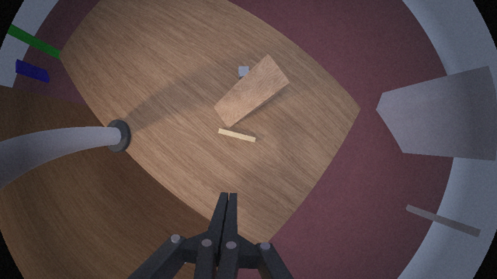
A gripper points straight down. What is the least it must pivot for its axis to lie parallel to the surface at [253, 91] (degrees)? 43
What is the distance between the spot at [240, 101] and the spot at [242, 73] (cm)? 8.5
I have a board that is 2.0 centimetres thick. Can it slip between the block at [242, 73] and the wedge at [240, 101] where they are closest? no
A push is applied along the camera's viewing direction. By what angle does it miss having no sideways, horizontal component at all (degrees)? 7
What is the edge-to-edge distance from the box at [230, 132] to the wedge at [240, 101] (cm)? 0.6
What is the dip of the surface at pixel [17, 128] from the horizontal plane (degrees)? 90
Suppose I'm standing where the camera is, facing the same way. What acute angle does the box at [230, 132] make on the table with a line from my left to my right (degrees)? 15
